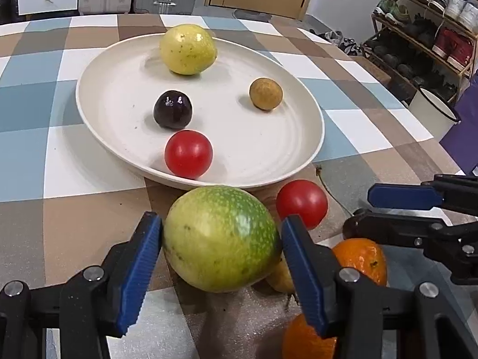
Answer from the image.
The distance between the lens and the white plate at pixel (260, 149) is 8.4 inches.
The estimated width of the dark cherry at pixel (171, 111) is 1.1 inches.
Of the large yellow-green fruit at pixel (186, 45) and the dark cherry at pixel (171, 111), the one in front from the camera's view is the dark cherry.
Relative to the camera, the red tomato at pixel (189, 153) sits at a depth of 6.2 inches.
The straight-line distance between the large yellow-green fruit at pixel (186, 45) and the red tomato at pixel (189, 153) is 4.6 inches.
